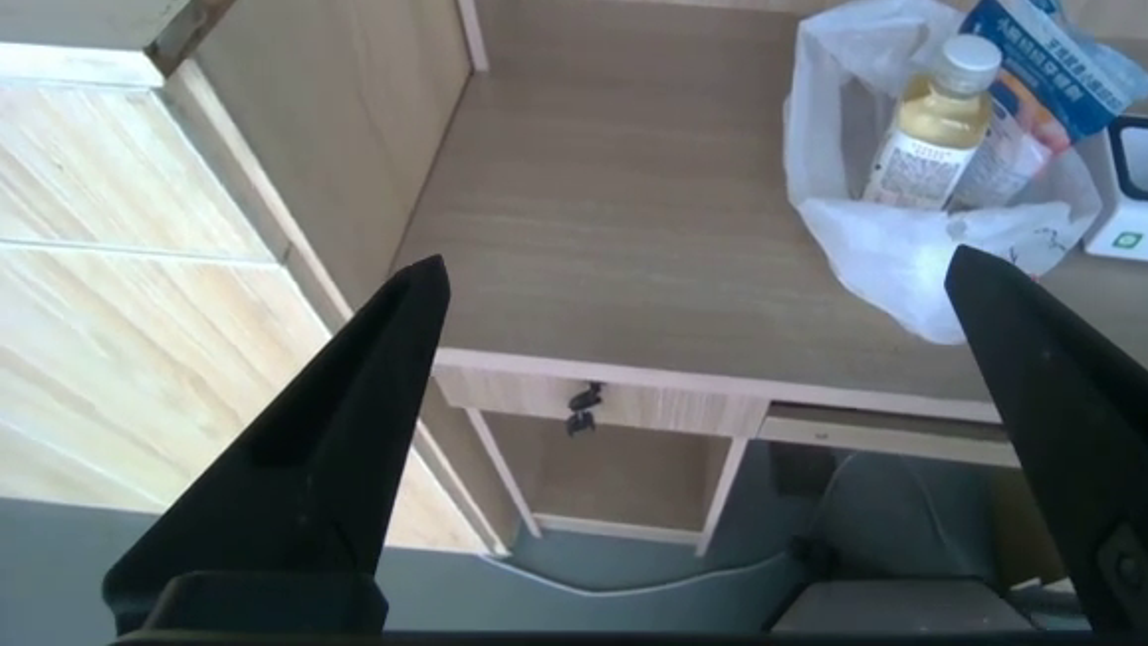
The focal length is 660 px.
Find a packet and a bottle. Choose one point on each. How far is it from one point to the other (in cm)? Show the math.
Packet: pixel (1067, 84), depth ≈ 47.3 cm
Bottle: pixel (940, 121), depth ≈ 44.8 cm
Gap across the image ≈ 10.9 cm
Depth gap = 47.3 − 44.8 = 2.5 cm
Straight-line distance = √(gap across the image² + depth gap²) = √(10.9² + 2.5²) = 11.2 cm
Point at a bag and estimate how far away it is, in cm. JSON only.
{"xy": [869, 40], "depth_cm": 60.0}
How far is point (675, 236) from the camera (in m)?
0.564
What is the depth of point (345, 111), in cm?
44.6
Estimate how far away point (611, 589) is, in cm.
107.8
